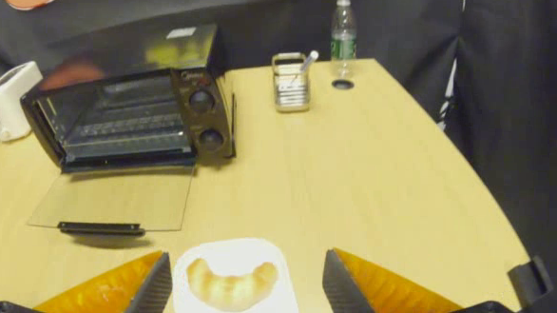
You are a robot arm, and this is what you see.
nearer item, pixel [71, 245] vs pixel [174, 121]:
pixel [71, 245]
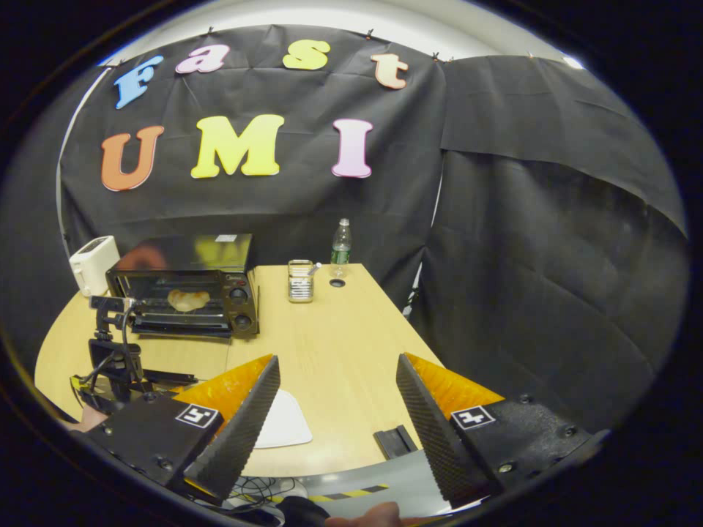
nearer item, pixel [471, 249] vs pixel [509, 306]:
pixel [509, 306]
